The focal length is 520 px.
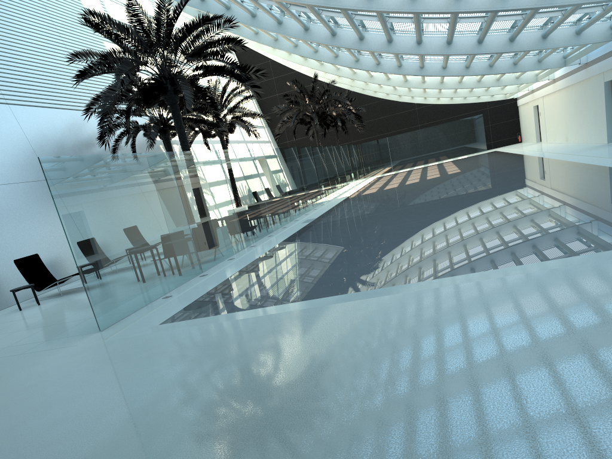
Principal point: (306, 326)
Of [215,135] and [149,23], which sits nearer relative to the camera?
[149,23]

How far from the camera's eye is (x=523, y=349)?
394 cm

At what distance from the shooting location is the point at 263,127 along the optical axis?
137 ft

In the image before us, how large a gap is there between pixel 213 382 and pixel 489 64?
2234 centimetres

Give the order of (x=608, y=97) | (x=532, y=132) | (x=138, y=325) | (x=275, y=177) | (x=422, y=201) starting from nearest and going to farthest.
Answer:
(x=138, y=325)
(x=422, y=201)
(x=275, y=177)
(x=608, y=97)
(x=532, y=132)

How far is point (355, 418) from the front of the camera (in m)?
3.50

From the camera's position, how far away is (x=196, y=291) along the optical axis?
383 inches

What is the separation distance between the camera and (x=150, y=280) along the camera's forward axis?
962 cm

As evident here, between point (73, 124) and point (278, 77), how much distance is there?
26.6 m

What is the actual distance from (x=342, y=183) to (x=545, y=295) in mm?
27145

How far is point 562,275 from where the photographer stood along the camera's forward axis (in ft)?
18.0

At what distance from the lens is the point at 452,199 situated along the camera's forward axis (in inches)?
576

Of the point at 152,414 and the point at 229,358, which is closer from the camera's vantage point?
the point at 152,414

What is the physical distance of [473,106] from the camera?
39.4 metres

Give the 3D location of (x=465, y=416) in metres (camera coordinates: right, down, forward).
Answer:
(0.98, 0.55, 3.20)

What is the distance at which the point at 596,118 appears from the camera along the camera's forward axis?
2123cm

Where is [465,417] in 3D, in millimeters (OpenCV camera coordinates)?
(975, 557, 3191)

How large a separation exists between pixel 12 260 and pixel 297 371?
510 inches

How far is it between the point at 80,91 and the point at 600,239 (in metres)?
20.2

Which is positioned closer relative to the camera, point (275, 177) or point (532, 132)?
point (275, 177)

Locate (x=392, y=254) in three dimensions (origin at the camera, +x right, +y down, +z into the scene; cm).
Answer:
(149, -124, 897)

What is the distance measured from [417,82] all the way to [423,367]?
92.8 ft

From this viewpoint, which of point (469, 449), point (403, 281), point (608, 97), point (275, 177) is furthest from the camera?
point (608, 97)
